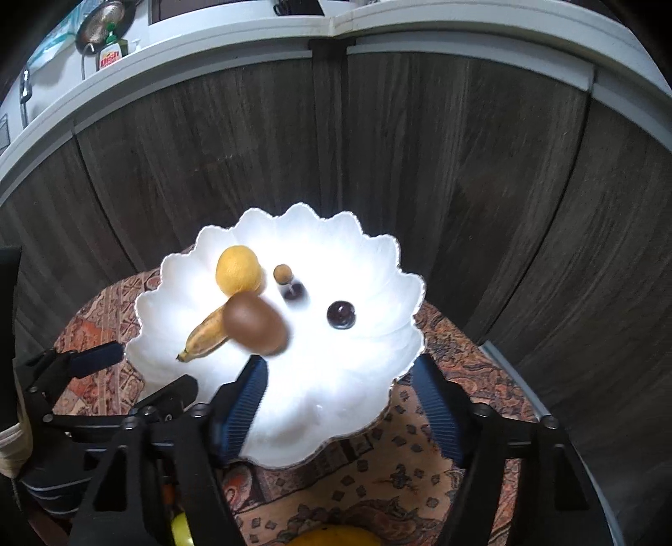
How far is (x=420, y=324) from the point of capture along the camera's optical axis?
0.898ft

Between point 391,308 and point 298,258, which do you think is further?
point 298,258

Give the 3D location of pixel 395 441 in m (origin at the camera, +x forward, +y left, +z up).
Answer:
(0.185, -0.046, -0.126)

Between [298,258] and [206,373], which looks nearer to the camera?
[206,373]

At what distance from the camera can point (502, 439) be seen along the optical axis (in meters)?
0.05

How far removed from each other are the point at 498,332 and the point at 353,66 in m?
0.43

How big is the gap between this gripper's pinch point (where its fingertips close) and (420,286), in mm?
117

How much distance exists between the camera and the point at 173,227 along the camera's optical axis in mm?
380

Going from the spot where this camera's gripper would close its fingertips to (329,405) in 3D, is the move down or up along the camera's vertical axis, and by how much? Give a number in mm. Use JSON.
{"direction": "down", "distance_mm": 62}

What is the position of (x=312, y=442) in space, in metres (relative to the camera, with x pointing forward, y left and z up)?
(0.151, 0.018, -0.102)

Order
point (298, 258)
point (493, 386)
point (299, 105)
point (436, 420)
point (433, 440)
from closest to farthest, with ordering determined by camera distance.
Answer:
point (436, 420)
point (433, 440)
point (493, 386)
point (298, 258)
point (299, 105)

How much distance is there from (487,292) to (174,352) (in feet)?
1.16

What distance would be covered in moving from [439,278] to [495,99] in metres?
0.24

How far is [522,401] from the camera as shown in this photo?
0.650 feet

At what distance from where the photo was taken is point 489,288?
265 mm

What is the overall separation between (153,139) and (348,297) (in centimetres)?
37.3

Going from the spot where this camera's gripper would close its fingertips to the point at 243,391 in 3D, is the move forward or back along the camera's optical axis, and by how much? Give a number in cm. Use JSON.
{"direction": "back", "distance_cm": 4.3}

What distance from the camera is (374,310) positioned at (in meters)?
0.26

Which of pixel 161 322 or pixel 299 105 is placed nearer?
pixel 161 322

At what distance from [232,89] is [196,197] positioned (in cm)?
19.1

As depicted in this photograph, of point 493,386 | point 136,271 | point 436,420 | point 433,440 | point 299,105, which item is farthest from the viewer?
point 136,271

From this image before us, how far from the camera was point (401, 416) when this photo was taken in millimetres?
202

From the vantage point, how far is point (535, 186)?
0.544 feet

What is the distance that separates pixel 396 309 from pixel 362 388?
7.7 centimetres

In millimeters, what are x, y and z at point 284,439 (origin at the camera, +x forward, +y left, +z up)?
(168, 42, -112)

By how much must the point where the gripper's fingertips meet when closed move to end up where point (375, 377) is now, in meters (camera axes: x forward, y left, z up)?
(0.072, -0.028, -0.035)

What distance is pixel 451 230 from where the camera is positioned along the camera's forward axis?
288mm
